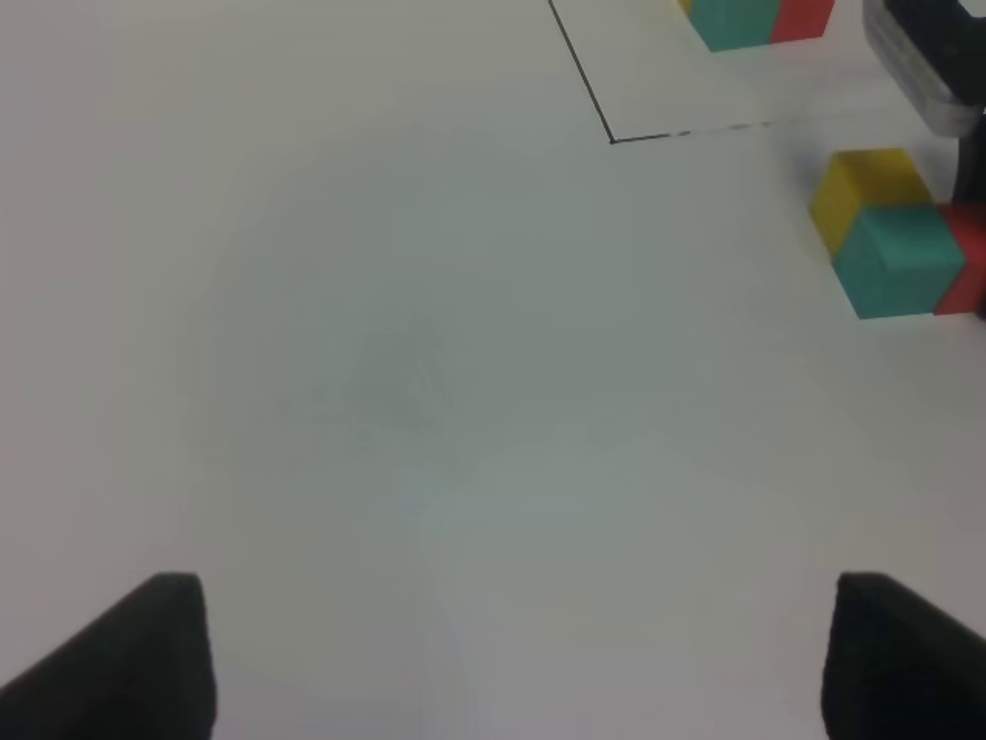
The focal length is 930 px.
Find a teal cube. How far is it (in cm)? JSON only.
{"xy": [902, 262], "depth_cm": 44.1}
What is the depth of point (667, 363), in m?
0.45
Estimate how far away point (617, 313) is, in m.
0.47
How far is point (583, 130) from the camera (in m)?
0.54
